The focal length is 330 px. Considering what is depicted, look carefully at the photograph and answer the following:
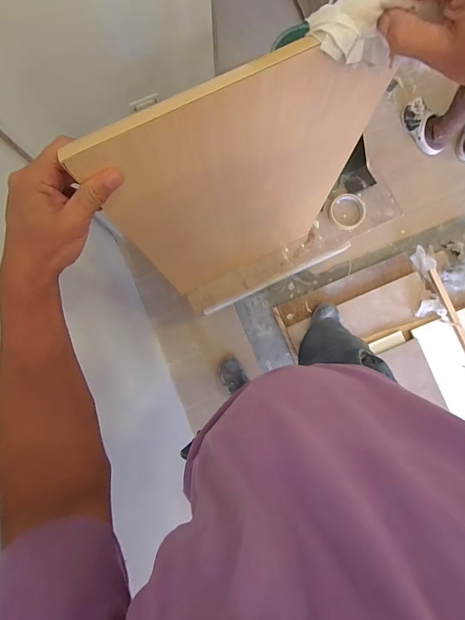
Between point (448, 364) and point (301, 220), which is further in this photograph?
point (448, 364)

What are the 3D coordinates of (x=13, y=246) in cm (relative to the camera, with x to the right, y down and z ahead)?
(-19.5, -5.7, 28.4)

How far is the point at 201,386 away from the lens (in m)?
1.44

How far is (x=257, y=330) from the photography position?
1.48 m

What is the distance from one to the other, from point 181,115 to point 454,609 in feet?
1.16

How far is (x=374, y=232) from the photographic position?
1.47 m

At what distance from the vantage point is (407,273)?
1.49 m

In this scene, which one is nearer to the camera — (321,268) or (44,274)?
(44,274)

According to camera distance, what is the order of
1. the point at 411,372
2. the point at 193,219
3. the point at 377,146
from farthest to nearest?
1. the point at 377,146
2. the point at 411,372
3. the point at 193,219

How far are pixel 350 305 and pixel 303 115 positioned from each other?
1192 mm

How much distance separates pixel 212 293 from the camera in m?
0.85

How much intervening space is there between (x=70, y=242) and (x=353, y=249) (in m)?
1.39

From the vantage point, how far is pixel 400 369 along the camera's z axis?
137.8 centimetres

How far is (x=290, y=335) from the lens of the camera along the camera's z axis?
4.710 ft

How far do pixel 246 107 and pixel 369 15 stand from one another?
0.12 m

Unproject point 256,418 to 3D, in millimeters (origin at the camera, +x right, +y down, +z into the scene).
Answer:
(24, 109, 332)

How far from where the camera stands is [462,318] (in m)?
1.40

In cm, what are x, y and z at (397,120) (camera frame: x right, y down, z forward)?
(78.5, -90.6, 154.7)

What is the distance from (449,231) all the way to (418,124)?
523 mm

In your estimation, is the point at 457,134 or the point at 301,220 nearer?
the point at 301,220

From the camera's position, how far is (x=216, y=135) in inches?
12.48

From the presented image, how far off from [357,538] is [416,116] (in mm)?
1849

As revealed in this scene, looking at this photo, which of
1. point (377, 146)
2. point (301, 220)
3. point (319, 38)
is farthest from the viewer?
point (377, 146)
